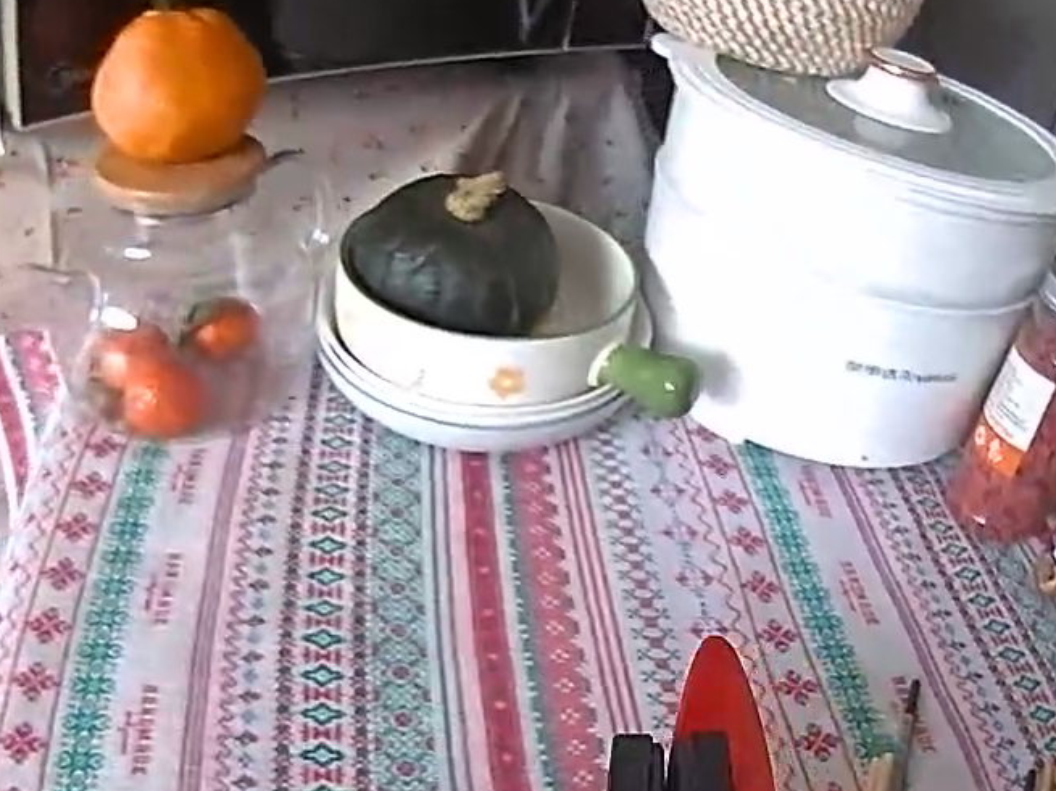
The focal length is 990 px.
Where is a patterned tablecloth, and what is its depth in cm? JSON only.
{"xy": [378, 585], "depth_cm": 41.2}
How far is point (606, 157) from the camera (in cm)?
79.6
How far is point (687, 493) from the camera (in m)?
0.51
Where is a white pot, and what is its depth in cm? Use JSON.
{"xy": [845, 276], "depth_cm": 45.6}
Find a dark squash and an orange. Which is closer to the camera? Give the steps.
Dark squash: at (452, 253), depth ≈ 44.3 cm
Orange: at (178, 84), depth ≈ 36.6 cm
Comparison: 36.6 < 44.3
Closer to the camera: orange
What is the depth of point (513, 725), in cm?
37.5
